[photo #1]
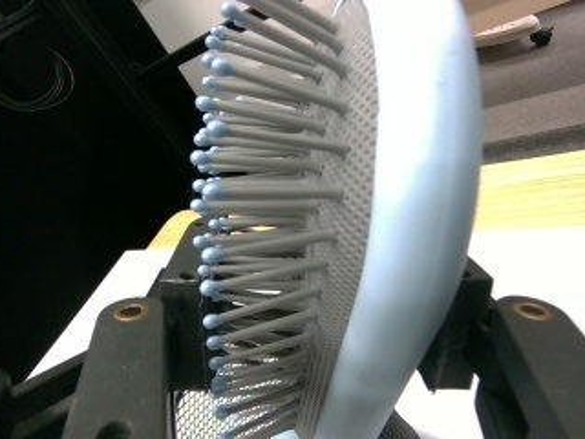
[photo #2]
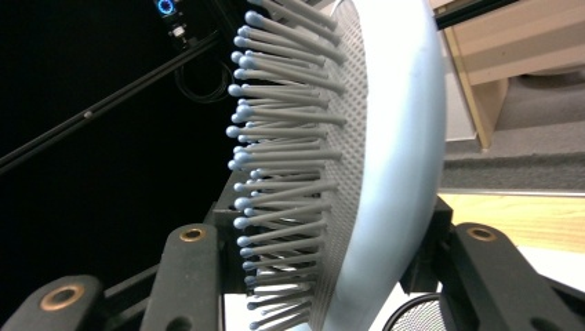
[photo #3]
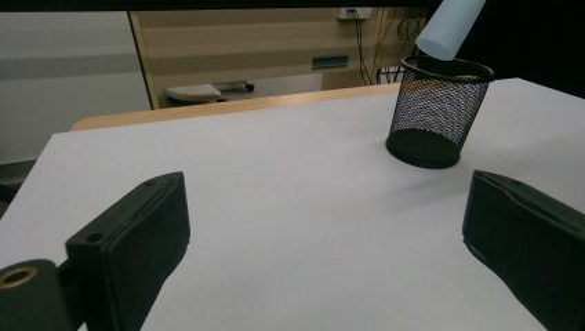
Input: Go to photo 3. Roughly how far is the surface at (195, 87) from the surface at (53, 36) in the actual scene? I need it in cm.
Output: about 91 cm
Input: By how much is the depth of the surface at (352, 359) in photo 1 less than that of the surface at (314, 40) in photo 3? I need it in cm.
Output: 142 cm
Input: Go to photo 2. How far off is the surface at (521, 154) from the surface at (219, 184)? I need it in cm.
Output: about 130 cm
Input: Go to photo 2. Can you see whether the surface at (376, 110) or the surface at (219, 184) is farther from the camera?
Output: the surface at (219, 184)
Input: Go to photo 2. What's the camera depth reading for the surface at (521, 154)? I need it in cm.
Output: about 121 cm
